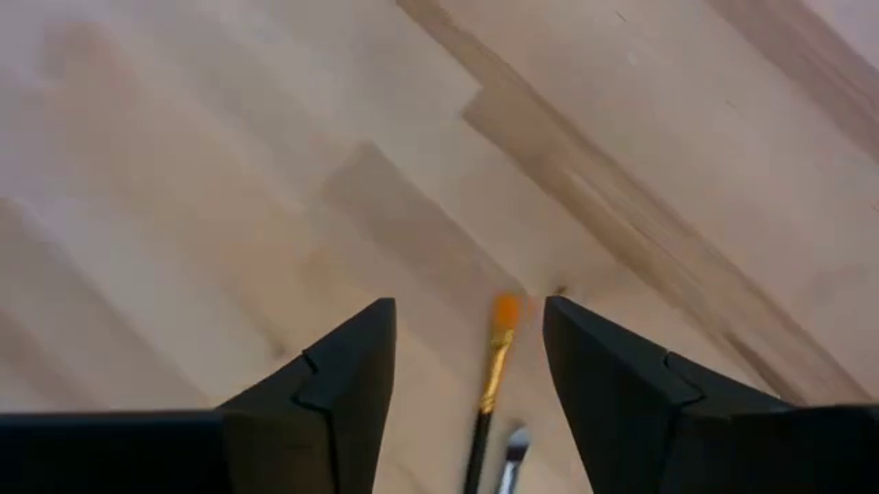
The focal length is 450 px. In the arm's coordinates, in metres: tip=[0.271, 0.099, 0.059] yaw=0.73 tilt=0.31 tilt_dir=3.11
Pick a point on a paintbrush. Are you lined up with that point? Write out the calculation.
Paintbrush: pixel (504, 316)
Going straight down, the gripper lands at: (503, 266)
Offset right in the picture ≈ 0.001 m
Offset up in the picture ≈ -0.020 m
Picture right, in the arm's axes = (cos(yaw), sin(yaw)) = (cos(0.73), sin(0.73)) = (0.745, 0.667)
Picture up, in the arm's axes = (-sin(yaw), cos(yaw)) = (-0.667, 0.745)
Move = offset right × picture right + offset up × picture up = 0.001 × (0.745, 0.667) + (-0.020) × (-0.667, 0.745) = (0.014, -0.014) m
New position = tip + move = (0.271, 0.099) + (0.014, -0.014) = (0.285, 0.085) m
Length of the move = √(0.014² + (-0.014)²) = 0.01980 m
Lined up (within 0.02 m)? 0.01980 < 0.02, so yes
